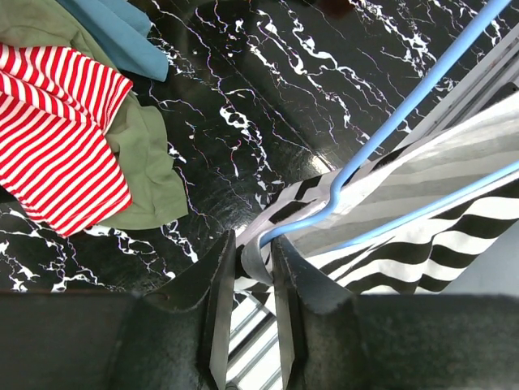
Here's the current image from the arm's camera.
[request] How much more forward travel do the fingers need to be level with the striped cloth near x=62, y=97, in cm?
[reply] The striped cloth near x=62, y=97 is 18.3 centimetres ahead.
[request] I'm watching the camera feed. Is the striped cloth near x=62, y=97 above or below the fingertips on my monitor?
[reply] The striped cloth near x=62, y=97 appears above the fingertips in the image.
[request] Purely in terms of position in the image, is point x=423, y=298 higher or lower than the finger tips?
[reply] In the image, point x=423, y=298 appears lower than the finger tips.
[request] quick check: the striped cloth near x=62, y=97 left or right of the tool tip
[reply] Left, judging by the image.
